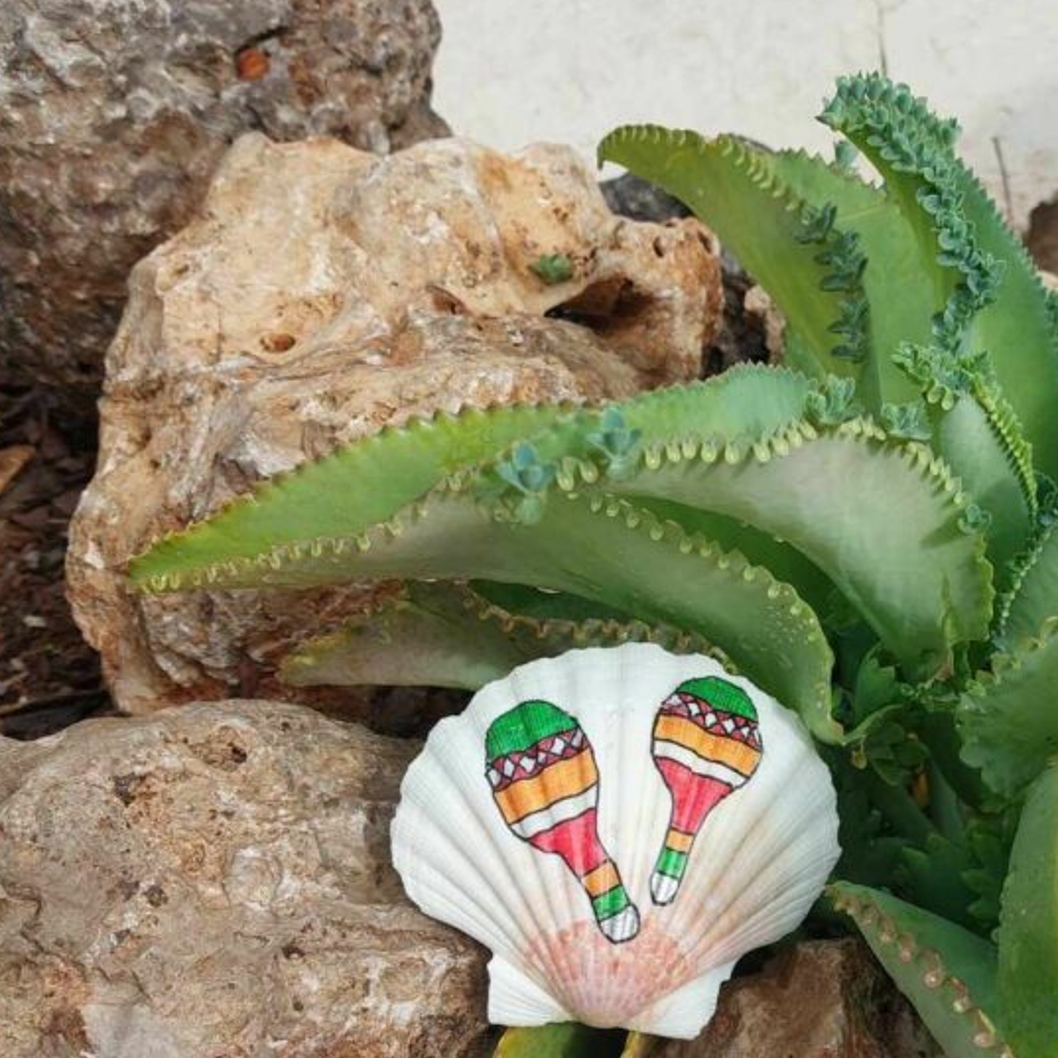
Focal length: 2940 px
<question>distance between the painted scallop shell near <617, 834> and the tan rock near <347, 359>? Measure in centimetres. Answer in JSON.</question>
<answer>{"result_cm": 23.4}</answer>
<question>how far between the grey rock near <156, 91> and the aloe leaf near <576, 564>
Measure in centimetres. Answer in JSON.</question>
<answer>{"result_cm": 35.6}</answer>
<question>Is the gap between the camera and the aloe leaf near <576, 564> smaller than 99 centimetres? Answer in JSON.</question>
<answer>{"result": true}</answer>
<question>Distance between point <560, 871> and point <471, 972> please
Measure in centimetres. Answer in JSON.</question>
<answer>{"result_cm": 3.7}</answer>
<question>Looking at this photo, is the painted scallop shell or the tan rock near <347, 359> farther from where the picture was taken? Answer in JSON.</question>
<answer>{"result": "tan rock"}</answer>
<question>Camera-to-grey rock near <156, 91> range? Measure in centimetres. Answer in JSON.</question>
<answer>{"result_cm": 100.4}</answer>
